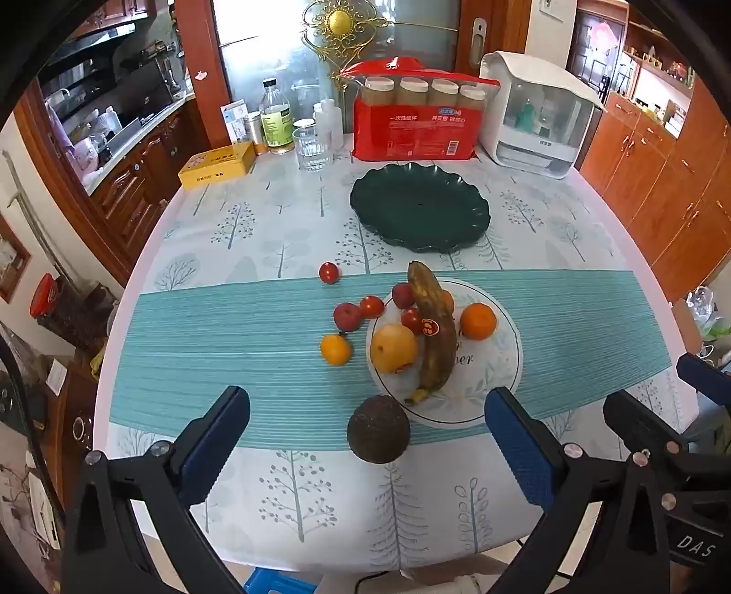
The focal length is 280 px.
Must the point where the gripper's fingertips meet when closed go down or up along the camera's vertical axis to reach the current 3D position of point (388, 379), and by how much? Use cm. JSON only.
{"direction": "down", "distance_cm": 4.4}

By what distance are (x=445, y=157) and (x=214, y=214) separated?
0.52 m

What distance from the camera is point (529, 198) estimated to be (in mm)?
504

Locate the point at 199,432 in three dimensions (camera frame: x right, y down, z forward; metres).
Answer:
(-0.053, 0.040, 0.074)

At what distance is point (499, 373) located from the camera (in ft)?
1.02

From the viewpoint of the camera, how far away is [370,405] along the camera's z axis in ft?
0.84

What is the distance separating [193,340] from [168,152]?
177.5 cm

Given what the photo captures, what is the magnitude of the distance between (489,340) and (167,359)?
0.44m

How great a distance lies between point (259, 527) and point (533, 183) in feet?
2.67

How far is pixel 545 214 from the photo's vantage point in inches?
18.77

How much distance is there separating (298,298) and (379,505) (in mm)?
275

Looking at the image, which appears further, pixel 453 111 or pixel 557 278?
pixel 453 111

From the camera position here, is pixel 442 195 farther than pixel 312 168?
No

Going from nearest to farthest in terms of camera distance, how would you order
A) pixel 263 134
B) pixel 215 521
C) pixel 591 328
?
pixel 215 521 < pixel 591 328 < pixel 263 134

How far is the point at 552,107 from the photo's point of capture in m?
0.41

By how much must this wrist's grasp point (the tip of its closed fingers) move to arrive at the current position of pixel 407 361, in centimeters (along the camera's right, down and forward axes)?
(4.6, 2.0, 15.8)

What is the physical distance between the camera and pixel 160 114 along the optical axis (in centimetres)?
112.6

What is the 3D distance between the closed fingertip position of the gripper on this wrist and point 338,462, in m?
0.19

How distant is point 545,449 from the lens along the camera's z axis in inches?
2.51

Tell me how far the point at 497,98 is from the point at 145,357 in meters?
0.84

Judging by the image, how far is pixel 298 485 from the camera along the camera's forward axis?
0.25 metres

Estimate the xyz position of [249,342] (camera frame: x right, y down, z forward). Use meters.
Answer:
(-0.146, 0.042, 0.338)

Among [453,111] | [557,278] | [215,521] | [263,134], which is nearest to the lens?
[215,521]

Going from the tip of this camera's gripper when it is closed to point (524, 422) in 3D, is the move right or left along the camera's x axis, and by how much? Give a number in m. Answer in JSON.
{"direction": "right", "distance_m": 0.055}

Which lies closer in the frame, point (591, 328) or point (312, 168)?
point (591, 328)

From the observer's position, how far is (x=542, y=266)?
401mm

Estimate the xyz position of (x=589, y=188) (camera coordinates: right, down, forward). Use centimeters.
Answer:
(65.4, -35.0, 56.1)
